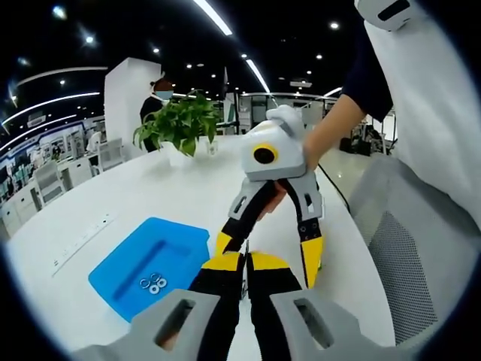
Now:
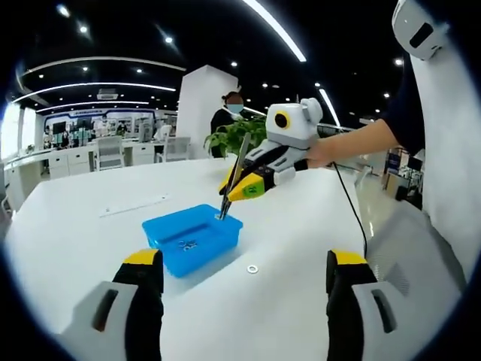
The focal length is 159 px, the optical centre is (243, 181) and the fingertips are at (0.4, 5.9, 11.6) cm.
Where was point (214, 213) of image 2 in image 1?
[168, 226]
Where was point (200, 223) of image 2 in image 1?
[154, 244]
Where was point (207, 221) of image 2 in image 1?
[160, 238]
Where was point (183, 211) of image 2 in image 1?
[130, 237]
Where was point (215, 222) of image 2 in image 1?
[171, 236]
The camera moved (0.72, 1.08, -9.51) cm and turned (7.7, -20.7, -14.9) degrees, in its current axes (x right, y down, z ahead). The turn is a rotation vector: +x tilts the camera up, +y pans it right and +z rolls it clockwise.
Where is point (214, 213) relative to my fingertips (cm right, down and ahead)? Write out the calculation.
Match in image 1: (168, 226)
Lens distortion: noticeable, but triangulation still works here
Corrected for the turn = (168, 226) rotated by (-7.7, 20.7, 14.9) degrees = (218, 231)
Disparity in y = 231 - 213 = 18 px
Pixels from centre = 231 - 181 = 50 px
Depth = (focal length · move down - pixels from centre · move ahead) / disparity = (159 · 1.08 - 50 · (-9.51)) / 18 = (171.72 - (-475.5)) / 18 = 647.22 / 18 = 36.0 cm
Right of the camera ≈ -6.8 cm
Down from the camera ≈ 7.6 cm
Offset = (right, down, depth) - fingertips = (-6.8, 7.6, 36.0) - (0.4, 5.9, 11.6) = (-7.2, 1.7, 24.4) cm
If I closed now, would that point be between the fingertips? no
